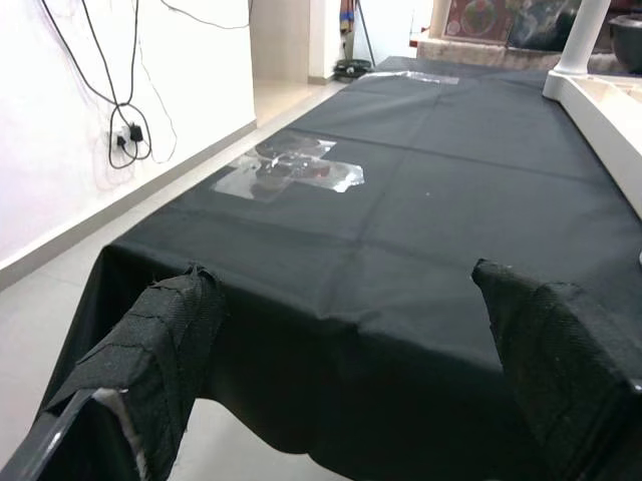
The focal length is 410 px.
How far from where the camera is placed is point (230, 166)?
1.266 ft

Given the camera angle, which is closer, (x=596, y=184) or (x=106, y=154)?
(x=596, y=184)

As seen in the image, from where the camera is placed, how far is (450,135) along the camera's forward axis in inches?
19.08

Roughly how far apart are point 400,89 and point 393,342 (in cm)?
55.1

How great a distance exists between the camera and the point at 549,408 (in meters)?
0.074

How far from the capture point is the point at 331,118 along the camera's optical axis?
1.707 feet

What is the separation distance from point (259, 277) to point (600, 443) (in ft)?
0.676

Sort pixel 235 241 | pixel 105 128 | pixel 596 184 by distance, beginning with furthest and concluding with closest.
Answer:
pixel 105 128 > pixel 596 184 > pixel 235 241

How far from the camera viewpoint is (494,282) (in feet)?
0.316

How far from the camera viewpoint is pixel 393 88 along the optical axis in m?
0.668

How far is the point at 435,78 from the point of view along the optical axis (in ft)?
2.425

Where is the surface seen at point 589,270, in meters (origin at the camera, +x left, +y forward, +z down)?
(-0.179, 0.271, 0.018)

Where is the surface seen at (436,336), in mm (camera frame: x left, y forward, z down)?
(-60, 215, 50)

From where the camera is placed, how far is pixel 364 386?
0.227 m

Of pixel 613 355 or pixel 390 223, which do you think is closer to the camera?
pixel 613 355

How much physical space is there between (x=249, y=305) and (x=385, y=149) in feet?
0.867

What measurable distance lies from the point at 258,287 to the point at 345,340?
0.061m

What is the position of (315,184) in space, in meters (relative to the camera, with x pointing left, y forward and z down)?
(0.007, 0.361, -0.052)

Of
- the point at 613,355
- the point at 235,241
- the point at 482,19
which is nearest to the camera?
the point at 613,355

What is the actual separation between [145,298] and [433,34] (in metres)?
1.397

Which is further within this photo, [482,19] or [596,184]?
[482,19]

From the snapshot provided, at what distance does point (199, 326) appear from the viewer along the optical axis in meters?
0.086

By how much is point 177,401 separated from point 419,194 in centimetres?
30.7
